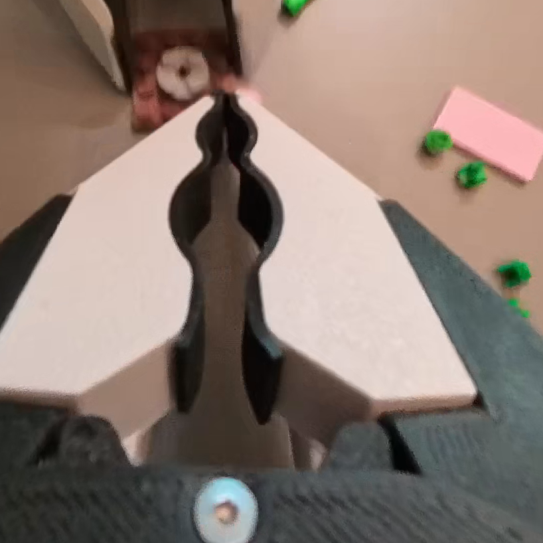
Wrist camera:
* **point column 382, row 267 distance from viewpoint:** 85 millimeters
* **spatial distance point column 133, row 405 to point column 48, row 467:** 13 millimeters
* **viewer distance to point column 514, row 510:** 63 millimeters
* **Distance (point column 514, row 510, point column 463, row 82):** 138 millimeters
* **nearer the camera, point column 48, row 467 or point column 463, row 82:** Point column 48, row 467
